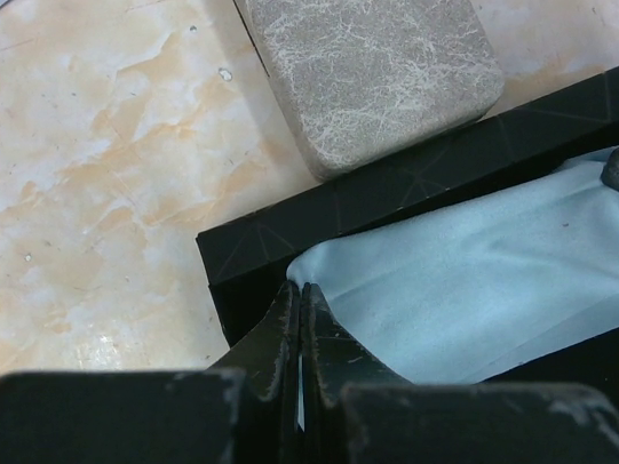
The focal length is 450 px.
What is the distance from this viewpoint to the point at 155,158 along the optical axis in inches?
6.65

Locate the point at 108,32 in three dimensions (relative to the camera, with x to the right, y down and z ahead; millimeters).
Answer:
(-79, -78, 173)

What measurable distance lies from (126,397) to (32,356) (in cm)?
16.1

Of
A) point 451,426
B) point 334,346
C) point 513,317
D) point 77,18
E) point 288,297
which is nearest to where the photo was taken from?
point 451,426

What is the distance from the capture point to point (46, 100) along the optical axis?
170 mm

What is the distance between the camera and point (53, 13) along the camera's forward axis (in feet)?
0.569

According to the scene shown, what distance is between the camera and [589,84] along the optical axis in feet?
0.477

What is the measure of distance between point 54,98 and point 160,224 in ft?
0.214

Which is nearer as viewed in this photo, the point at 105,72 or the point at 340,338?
the point at 340,338

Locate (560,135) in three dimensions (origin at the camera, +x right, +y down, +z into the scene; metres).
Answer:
(0.078, -0.030, 0.139)

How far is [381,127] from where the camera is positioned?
13.6cm

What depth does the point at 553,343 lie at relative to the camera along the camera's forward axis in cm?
15.3

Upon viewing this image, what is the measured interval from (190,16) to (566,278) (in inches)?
6.62

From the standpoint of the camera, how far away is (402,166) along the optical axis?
14.1cm

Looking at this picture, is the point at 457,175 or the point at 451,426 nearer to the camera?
the point at 451,426

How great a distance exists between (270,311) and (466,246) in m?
0.072

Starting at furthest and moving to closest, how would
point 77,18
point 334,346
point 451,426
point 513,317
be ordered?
1. point 77,18
2. point 513,317
3. point 334,346
4. point 451,426

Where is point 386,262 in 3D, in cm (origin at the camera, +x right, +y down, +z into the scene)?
(2.6, 1.0, 15.0)

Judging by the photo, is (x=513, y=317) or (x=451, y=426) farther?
(x=513, y=317)

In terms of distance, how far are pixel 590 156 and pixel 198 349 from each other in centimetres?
14.9

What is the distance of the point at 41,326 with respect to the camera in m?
0.163

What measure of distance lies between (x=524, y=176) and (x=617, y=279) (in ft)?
0.154

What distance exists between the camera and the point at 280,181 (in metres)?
0.169
